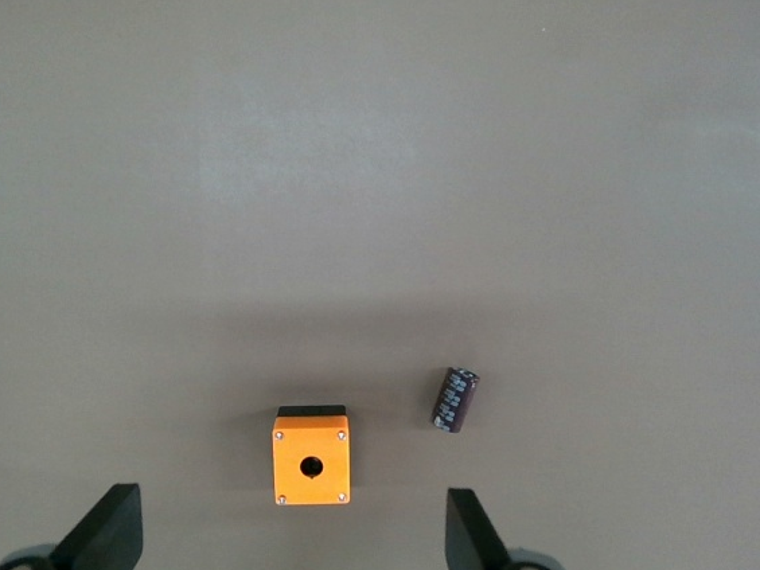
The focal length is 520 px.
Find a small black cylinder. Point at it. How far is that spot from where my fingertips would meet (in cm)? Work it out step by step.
Where the fingertips would meet: pixel (298, 500), depth ≈ 16.4 cm
Small black cylinder: pixel (456, 398), depth ≈ 52.8 cm
Forward = object depth - fingertip depth = 52.8 - 16.4 = 36.4 cm
Right of the fingertips ≈ 13.6 cm
Down from the fingertips ≈ 2.9 cm
Distance = √(forward² + right² + down²) = √(36.4² + 13.6² + 2.9²) = 39.0 cm
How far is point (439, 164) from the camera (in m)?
0.51
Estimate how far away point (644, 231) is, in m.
0.52
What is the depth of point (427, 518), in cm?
57.9
